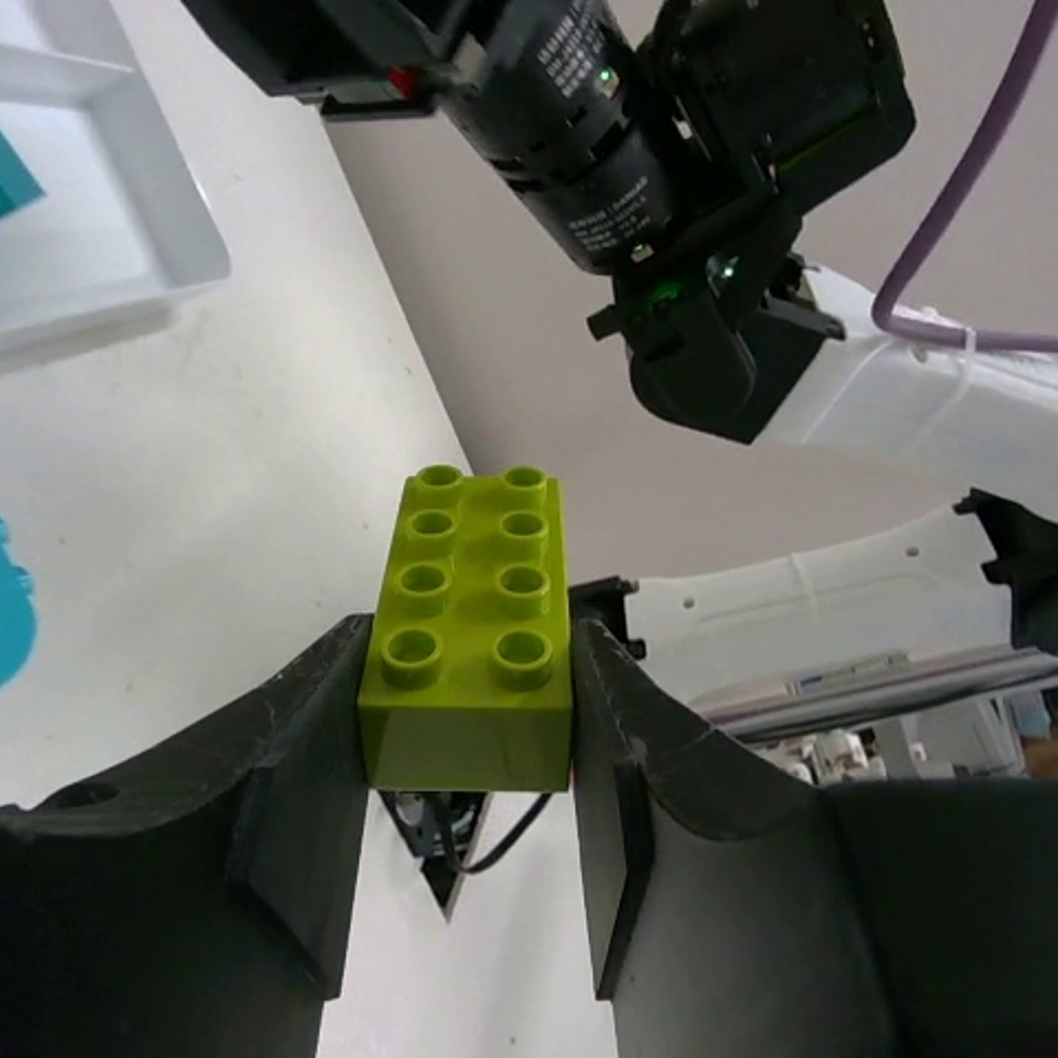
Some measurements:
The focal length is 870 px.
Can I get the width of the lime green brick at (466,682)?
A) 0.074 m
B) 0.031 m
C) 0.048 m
B) 0.031 m

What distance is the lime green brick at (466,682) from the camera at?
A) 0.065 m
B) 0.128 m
B) 0.128 m

